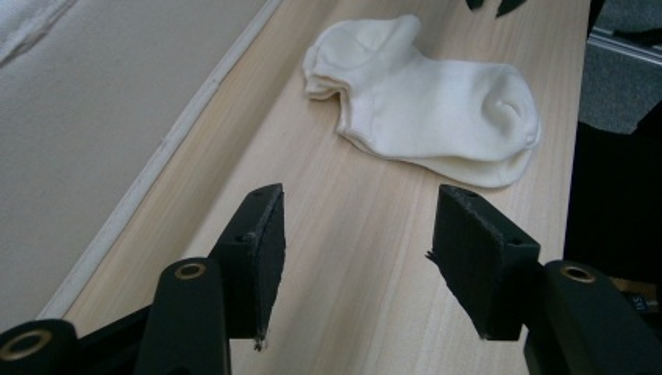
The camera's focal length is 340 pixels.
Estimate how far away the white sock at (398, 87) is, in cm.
21.9
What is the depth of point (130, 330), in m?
0.063
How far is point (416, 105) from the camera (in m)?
0.218
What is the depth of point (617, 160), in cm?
31.8
